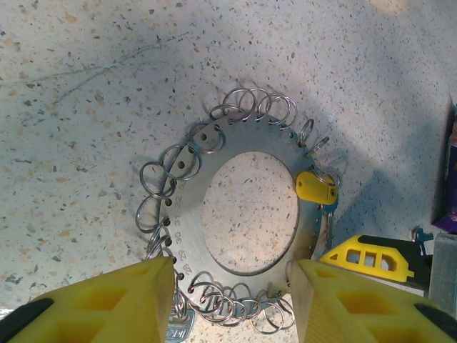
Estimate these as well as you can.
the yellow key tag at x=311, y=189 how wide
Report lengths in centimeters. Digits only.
1.8

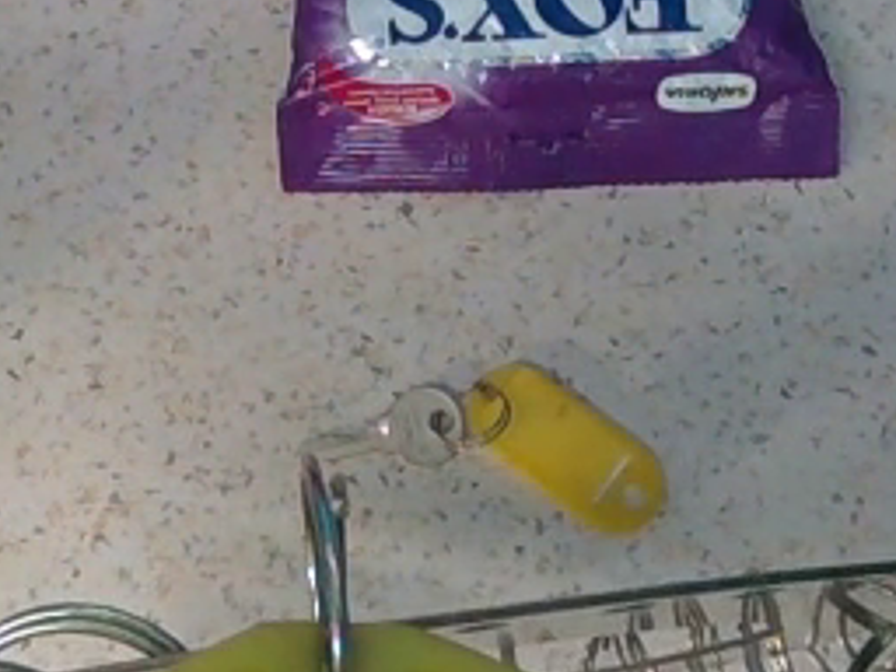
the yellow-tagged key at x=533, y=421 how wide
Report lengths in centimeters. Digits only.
2.2

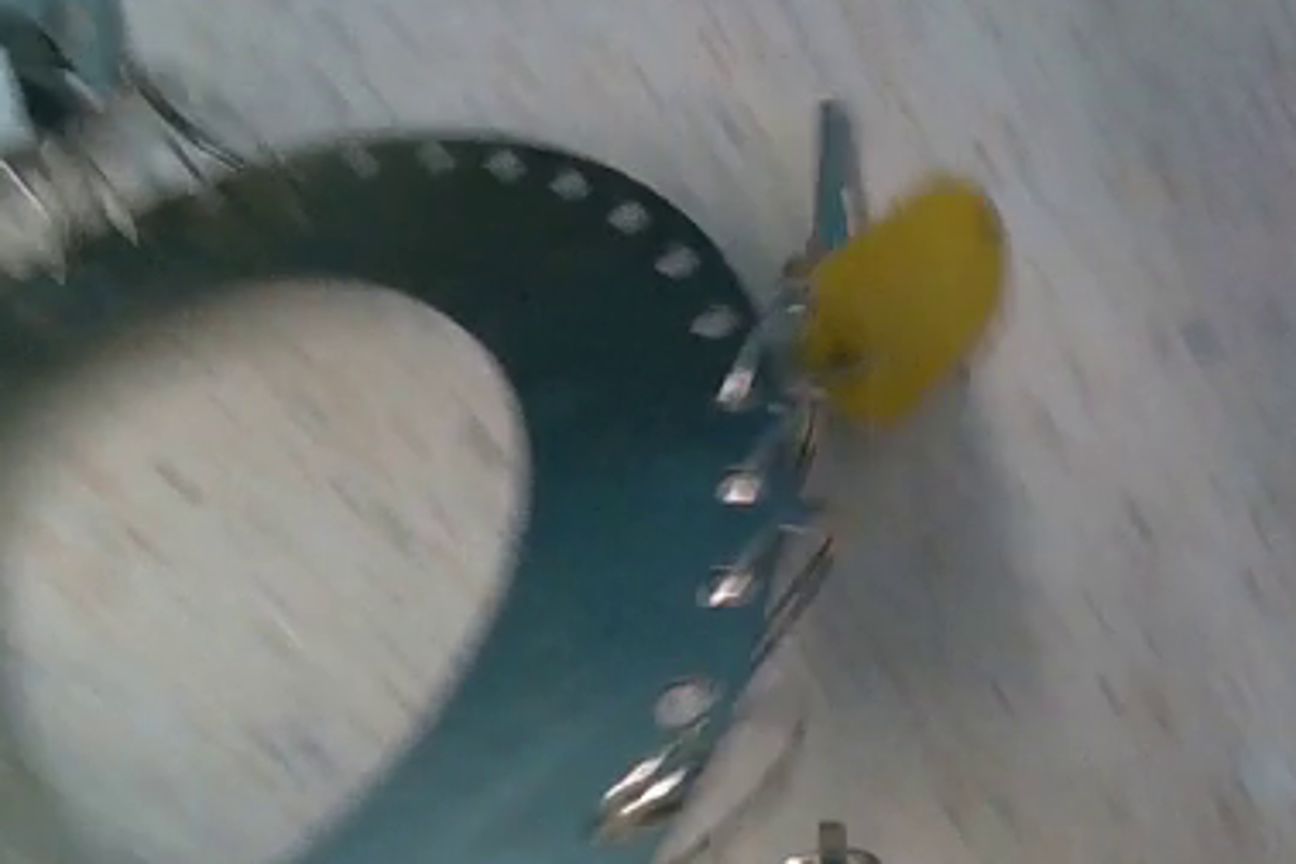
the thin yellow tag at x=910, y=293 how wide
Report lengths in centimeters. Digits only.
2.3

